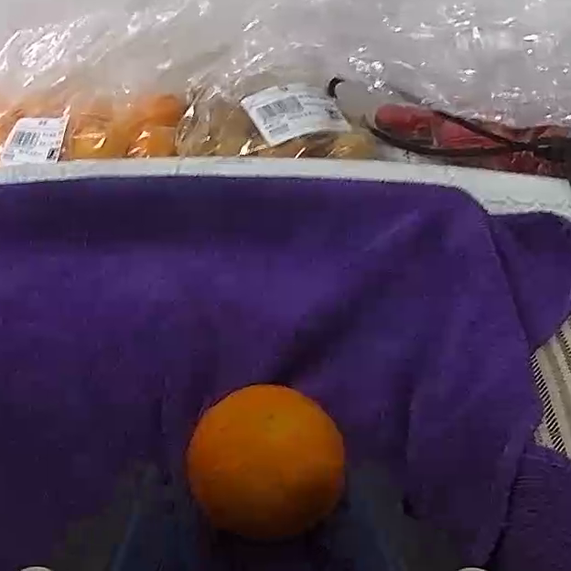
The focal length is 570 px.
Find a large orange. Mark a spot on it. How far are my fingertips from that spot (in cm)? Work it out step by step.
Where the fingertips would meet: pixel (259, 486), depth ≈ 12.9 cm
Large orange: pixel (265, 454), depth ≈ 13.1 cm
Ahead = object depth - fingertip depth = 13.1 - 12.9 = 0.2 cm
Right of the fingertips ≈ 0.2 cm
Down from the fingertips ≈ -0.7 cm
Total distance = √(ahead² + right² + down²) = √(0.2² + 0.2² + (-0.7)²) = 0.8 cm
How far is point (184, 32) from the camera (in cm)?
32.4
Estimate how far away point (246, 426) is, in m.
0.14
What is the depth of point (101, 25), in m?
0.34
